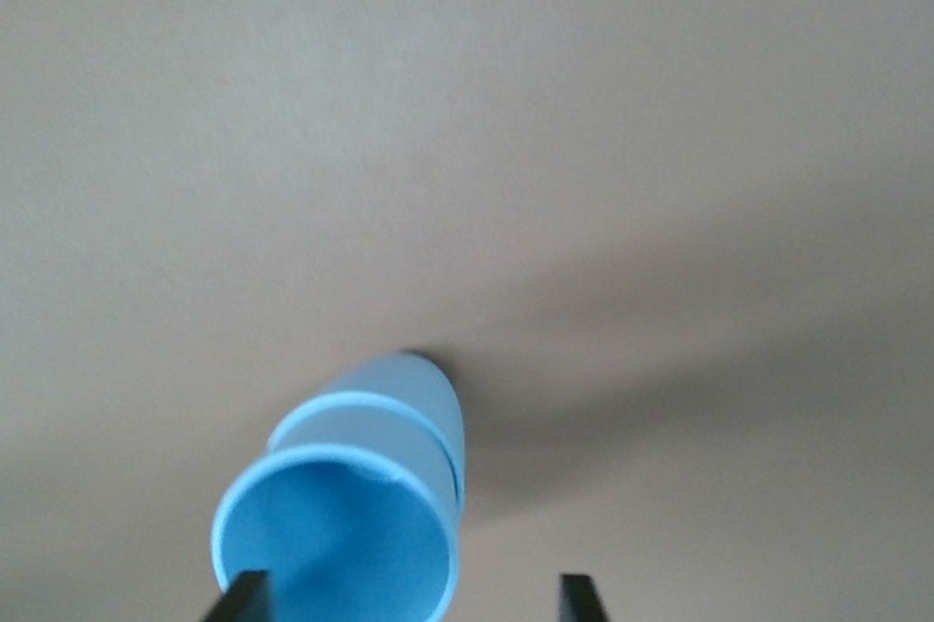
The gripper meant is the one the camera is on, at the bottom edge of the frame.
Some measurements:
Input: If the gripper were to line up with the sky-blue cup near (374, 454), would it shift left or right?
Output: Left.
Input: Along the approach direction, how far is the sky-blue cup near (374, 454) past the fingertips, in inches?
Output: About 1.3 inches.
